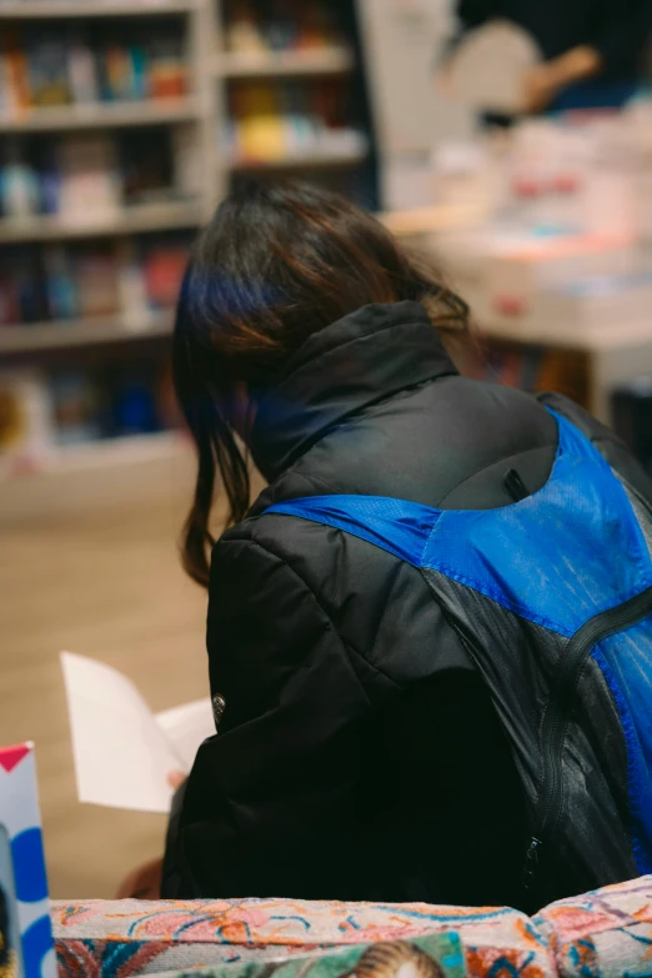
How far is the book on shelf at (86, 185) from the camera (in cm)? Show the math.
Edge pixels: (90, 134), (90, 224)
True size ≈ 34.6 cm
Size in the image = 224 − 134 = 90 px
Focal length ≈ 1030 px
Distance = focal length × true size / size in the image = 1030 × 34.6 / 90 = 396.0 cm
